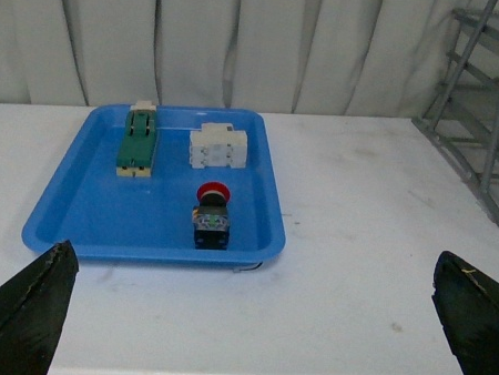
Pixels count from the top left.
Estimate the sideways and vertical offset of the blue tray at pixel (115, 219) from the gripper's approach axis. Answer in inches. Left: 4.5 in and down: 9.7 in
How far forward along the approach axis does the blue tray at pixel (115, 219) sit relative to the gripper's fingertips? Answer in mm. About 323 mm
